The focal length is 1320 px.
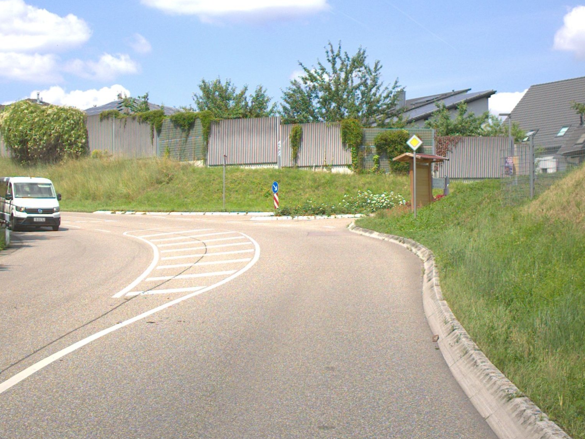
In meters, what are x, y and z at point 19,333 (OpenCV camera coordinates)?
(-2.98, 1.23, 14.35)

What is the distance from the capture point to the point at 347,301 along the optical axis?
19318mm

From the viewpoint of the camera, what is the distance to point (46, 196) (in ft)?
186

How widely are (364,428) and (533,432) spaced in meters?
1.17

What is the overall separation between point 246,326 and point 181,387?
4999 mm

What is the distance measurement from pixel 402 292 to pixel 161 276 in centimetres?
528

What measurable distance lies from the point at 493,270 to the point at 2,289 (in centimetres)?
802

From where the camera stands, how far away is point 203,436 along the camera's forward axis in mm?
8435

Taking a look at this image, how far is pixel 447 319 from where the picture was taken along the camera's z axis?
16018mm

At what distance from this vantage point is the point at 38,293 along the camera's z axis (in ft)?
64.8

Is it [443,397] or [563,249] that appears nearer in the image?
[443,397]

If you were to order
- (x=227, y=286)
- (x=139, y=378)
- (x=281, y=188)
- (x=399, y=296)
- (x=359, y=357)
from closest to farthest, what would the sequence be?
(x=139, y=378)
(x=359, y=357)
(x=399, y=296)
(x=227, y=286)
(x=281, y=188)

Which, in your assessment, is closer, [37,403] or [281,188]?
[37,403]

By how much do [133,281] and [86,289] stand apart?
7.33ft

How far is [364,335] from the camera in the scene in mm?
14625

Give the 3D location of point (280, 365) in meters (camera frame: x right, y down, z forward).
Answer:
(-0.10, 1.30, 11.89)

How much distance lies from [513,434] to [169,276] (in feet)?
53.6

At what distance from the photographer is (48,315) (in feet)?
53.8

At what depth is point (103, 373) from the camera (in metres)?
11.2

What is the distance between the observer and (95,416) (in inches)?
359

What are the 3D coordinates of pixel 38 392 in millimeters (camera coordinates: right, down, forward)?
(-1953, 1320, 10130)

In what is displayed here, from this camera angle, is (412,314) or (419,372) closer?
(419,372)

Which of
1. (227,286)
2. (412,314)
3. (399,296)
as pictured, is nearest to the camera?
(412,314)
